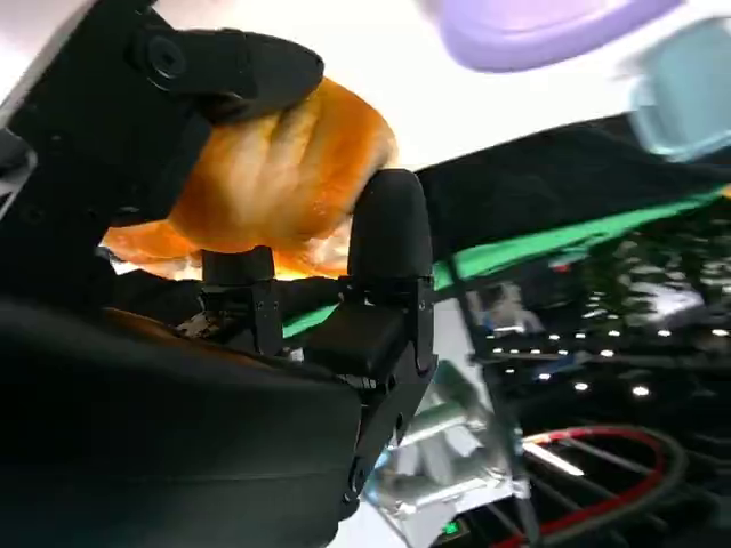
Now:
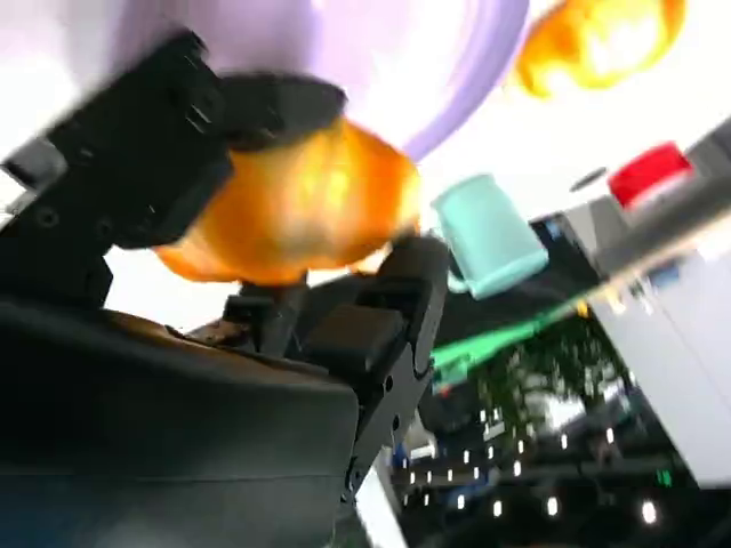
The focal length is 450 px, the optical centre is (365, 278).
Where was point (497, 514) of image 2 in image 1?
[578, 393]
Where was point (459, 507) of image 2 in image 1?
[542, 381]
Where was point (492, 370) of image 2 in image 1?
[601, 255]
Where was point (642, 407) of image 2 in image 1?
out of view
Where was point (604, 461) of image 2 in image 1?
[708, 357]
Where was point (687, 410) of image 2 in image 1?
out of view
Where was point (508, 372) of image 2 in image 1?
[618, 259]
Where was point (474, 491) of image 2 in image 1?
[558, 370]
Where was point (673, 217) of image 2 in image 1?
out of view
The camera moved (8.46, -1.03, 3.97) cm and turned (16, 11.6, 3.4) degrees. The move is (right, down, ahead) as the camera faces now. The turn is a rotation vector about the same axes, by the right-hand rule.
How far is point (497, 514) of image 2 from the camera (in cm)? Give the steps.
Same point in image 1: (578, 393)
Lens distortion: small
Corrected for the turn = (578, 393) rotated by (-16, -11.6, -3.4) degrees = (502, 515)
Parallax in x = 502 - 497 = 5 px, too small to triangulate
Estimated depth ~ 440.0 cm
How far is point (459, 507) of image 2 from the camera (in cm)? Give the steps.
Same point in image 1: (542, 381)
Lens distortion: small
Corrected for the turn = (542, 381) rotated by (-16, -11.6, -3.4) degrees = (465, 506)
Parallax in x = 465 - 459 = 6 px, too small to triangulate
Estimated depth ~ 457.9 cm
